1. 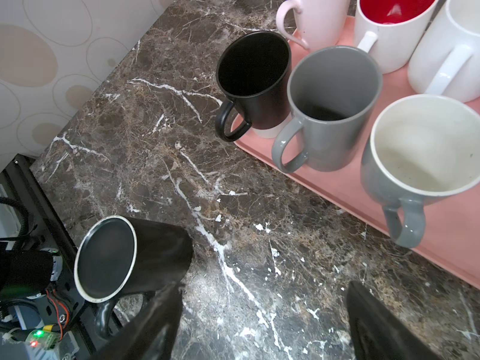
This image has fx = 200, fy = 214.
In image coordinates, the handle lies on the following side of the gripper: right.
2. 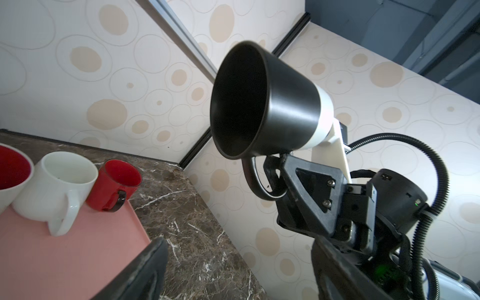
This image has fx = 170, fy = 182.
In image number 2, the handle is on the left.
